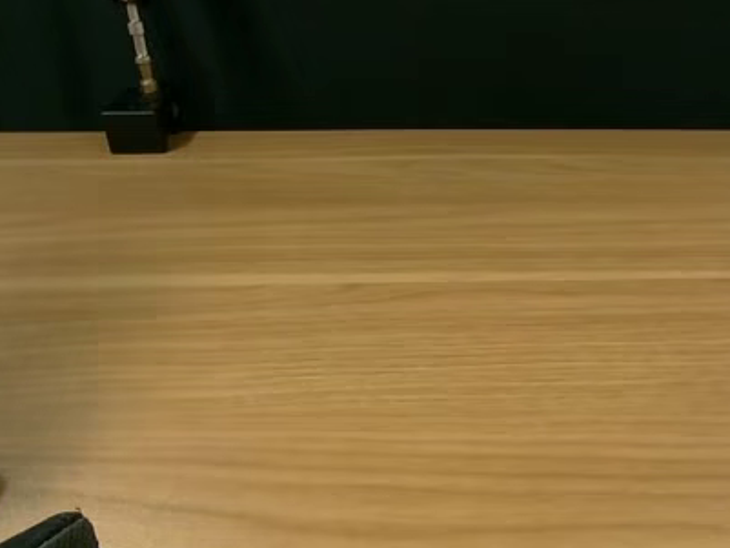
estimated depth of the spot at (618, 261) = 0.421 m.
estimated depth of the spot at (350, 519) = 0.276 m.
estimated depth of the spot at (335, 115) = 0.734 m.
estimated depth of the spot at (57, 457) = 0.316 m.
